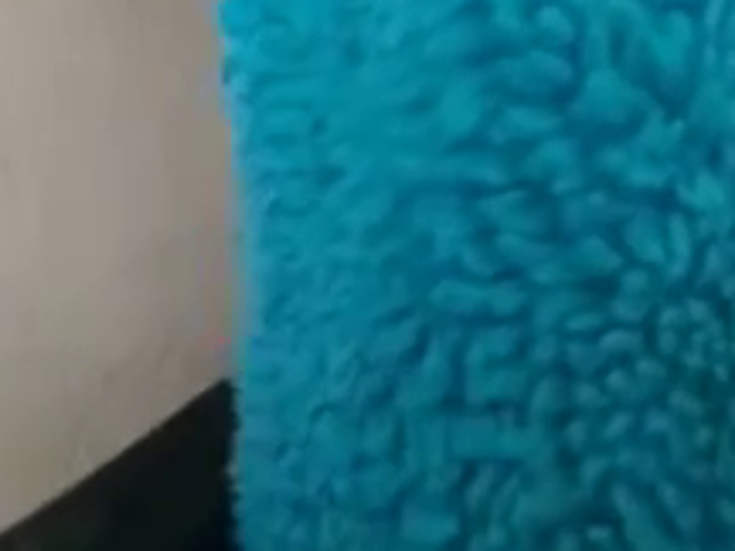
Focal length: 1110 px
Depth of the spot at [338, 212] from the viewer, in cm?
7.2 cm
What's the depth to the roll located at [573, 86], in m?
0.067 m
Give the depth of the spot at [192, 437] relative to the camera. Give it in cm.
8.1 cm
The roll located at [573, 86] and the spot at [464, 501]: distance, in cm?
2.7 cm
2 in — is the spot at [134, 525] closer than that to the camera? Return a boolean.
false
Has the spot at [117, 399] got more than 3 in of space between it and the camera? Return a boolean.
true
